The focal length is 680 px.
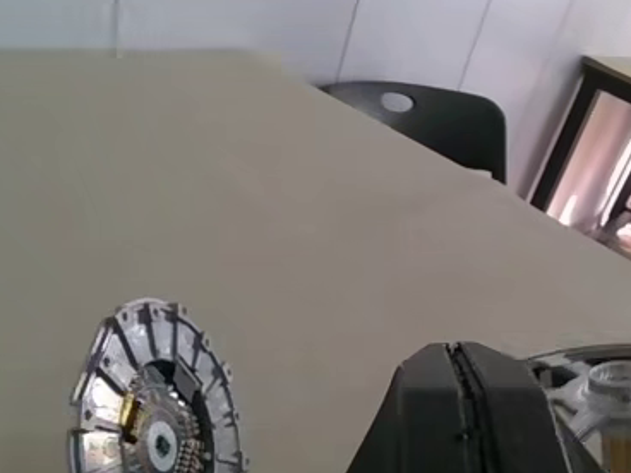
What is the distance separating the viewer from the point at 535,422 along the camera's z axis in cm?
6.8

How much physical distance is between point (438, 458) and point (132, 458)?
10.4cm

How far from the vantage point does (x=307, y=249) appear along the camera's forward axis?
463 mm

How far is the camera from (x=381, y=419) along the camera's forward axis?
75 millimetres

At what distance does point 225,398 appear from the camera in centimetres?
19.7

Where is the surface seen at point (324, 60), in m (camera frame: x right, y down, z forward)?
(0.015, -0.235, 0.940)

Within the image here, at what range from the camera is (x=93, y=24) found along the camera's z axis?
2.251ft

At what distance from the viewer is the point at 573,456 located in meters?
0.065

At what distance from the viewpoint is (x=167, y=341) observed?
173 mm

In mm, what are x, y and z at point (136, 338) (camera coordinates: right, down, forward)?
(-41, 24, 159)

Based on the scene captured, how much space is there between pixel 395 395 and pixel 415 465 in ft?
0.044

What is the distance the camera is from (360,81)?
98.4 cm

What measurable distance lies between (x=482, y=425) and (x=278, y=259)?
14.68 inches

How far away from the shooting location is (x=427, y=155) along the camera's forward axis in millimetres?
722

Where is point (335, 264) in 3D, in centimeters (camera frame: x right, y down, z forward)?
(1.4, 1.9, 45.4)
